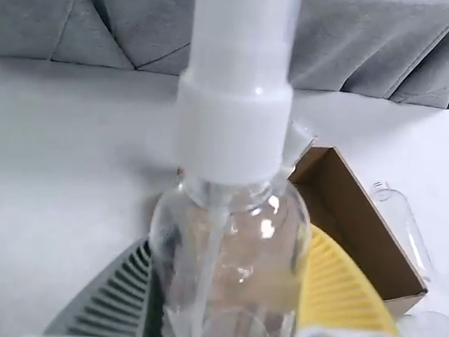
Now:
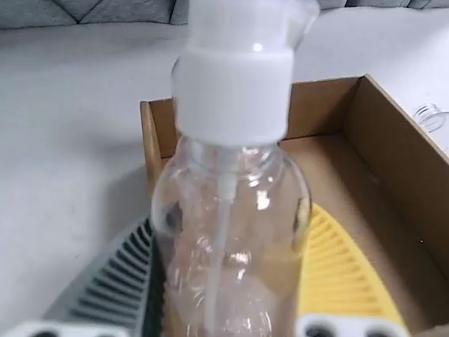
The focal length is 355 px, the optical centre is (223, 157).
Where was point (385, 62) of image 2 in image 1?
[360, 142]
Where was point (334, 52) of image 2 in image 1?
[323, 126]
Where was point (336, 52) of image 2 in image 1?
[325, 126]
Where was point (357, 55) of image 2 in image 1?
[340, 132]
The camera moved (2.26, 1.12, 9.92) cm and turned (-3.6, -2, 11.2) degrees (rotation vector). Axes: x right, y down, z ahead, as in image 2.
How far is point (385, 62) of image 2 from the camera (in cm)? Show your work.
In image 1: (360, 142)
Lens distortion: small
With the camera's turn undone = (360, 142) rotated by (3.6, 2, -11.2) degrees = (368, 91)
Shift in y = 91 - 62 = 29 px
Pixels from centre = 91 - 157 = -66 px
Depth = (focal length * move down - pixels from centre * move ahead) / shift = (355 * 1.12 - (-66) * 9.92) / 29 = (397.6 - (-654.72)) / 29 = 1052.32 / 29 = 36.3 cm
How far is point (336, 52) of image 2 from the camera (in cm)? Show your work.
In image 1: (325, 126)
Lens distortion: small
With the camera's turn undone = (325, 126) rotated by (3.6, 2, -11.2) degrees = (329, 82)
Shift in y = 82 - 52 = 30 px
Pixels from centre = 82 - 157 = -75 px
Depth = (focal length * move down - pixels from centre * move ahead) / shift = (355 * 1.12 - (-75) * 9.92) / 30 = (397.6 - (-744)) / 30 = 1141.6 / 30 = 38.1 cm
